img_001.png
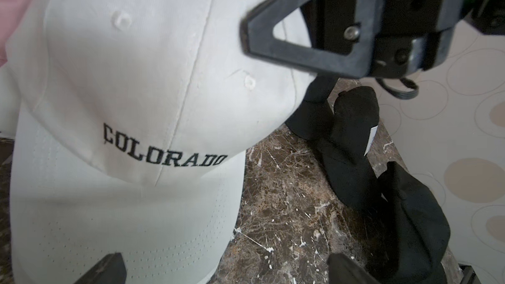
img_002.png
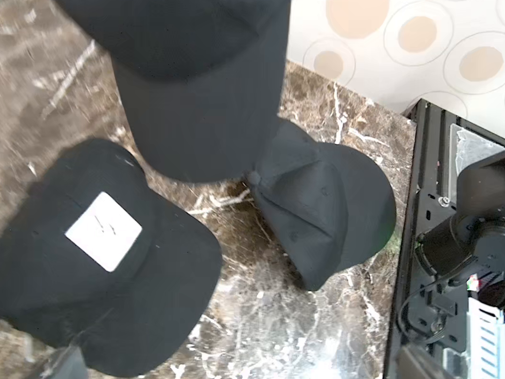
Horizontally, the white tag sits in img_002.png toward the left.
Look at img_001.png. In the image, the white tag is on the right.
